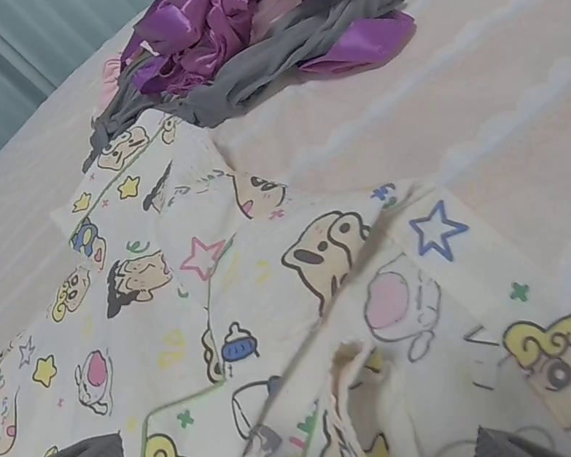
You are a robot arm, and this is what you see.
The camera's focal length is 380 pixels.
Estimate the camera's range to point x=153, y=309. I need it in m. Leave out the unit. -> 0.214
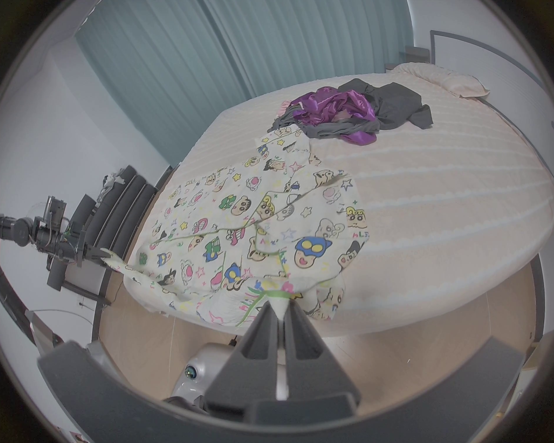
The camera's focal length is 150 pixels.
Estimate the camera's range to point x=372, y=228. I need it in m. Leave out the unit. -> 0.216
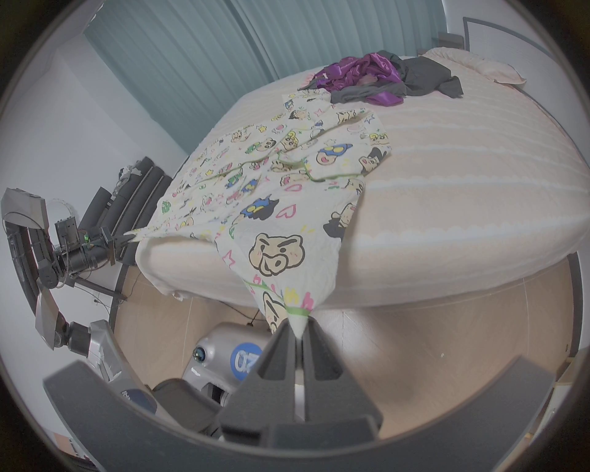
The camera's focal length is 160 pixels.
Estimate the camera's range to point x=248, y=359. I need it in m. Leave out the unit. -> 0.299
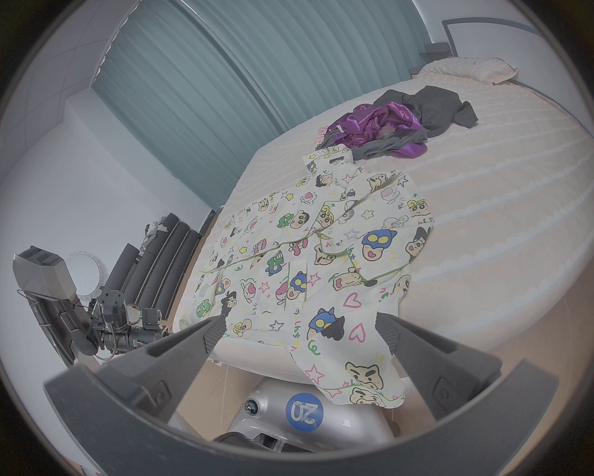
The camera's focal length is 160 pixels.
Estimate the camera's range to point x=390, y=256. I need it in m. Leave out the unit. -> 0.193
